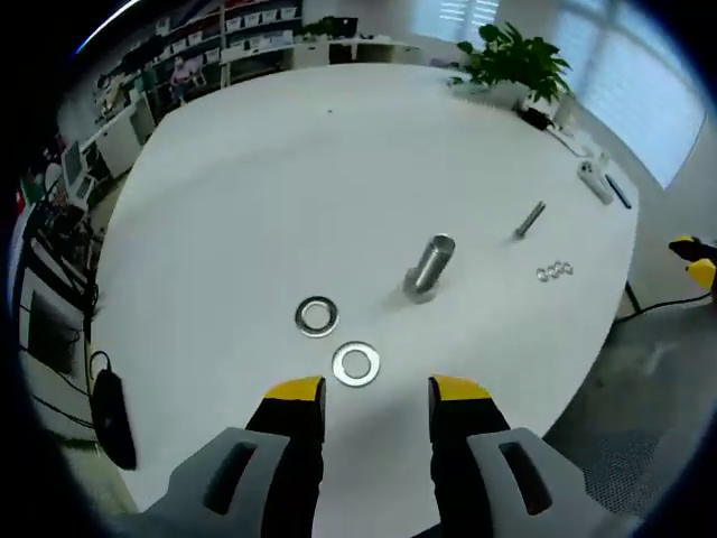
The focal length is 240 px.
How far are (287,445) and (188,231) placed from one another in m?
0.280

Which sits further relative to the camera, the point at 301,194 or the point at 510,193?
the point at 510,193

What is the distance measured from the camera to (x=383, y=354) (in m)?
0.181

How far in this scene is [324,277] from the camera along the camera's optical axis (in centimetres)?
20.9

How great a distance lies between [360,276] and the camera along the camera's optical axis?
0.699ft

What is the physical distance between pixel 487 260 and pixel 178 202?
1.354 ft

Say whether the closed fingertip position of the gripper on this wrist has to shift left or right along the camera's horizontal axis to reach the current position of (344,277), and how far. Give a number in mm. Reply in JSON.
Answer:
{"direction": "left", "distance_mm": 24}

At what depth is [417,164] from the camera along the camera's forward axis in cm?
31.0

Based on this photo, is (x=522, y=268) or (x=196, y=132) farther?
(x=196, y=132)

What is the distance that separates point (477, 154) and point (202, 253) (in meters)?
0.442

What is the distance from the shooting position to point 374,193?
0.268m

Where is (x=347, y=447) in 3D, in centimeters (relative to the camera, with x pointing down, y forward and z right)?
(12.9, 14.2, -2.0)

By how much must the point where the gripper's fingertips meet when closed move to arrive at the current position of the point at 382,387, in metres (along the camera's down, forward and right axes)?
(0.036, 0.044, 0.009)

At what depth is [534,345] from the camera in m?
0.192

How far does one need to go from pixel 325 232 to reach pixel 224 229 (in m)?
0.120

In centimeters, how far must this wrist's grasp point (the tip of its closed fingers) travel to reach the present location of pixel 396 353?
6.2

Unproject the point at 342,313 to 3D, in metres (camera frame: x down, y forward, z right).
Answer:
(0.032, 0.195, -0.027)

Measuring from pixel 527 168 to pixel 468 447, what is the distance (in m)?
0.488

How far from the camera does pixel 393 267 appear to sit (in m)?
0.221

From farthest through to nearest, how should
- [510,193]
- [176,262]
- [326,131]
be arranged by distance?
[326,131], [510,193], [176,262]

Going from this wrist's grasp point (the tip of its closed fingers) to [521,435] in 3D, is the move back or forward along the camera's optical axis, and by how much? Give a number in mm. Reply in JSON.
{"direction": "back", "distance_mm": 70}

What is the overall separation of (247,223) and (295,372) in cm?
16.7

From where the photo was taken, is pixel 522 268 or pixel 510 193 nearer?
pixel 522 268

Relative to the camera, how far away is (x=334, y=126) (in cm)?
35.3

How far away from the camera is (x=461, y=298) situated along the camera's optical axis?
211 millimetres

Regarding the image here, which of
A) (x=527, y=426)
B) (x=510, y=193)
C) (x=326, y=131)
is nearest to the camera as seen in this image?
(x=527, y=426)

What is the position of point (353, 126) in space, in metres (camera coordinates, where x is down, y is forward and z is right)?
(-0.259, 0.357, -0.037)
